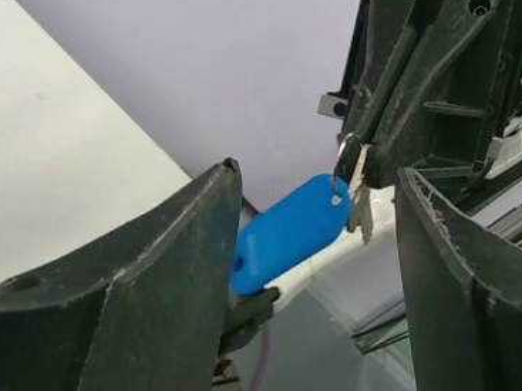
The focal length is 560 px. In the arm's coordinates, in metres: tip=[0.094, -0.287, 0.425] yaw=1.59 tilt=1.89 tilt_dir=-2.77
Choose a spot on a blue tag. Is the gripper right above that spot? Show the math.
Blue tag: at (309, 219)
Spot straight below the gripper: (258, 224)
Gap right in the image ≈ 0.009 m
Gap up in the image ≈ 0.000 m
Image right, in the arm's axes = (cos(yaw), sin(yaw)) = (cos(1.59), sin(1.59)) = (-0.019, 1.000)
Image up, in the arm's axes = (-sin(yaw), cos(yaw)) = (-1.000, -0.019)
Move = gap right · image right + gap up · image up = 0.009 · (-0.019, 1.000) + 0.000 · (-1.000, -0.019) = (0.000, 0.009) m
Target = tip + move = (0.094, -0.287) + (0.000, 0.009) = (0.094, -0.278) m
Distance to move = √(0.000² + 0.009²) = 0.009 m
Lined up (within 0.02 m)? 0.009 < 0.02, so yes
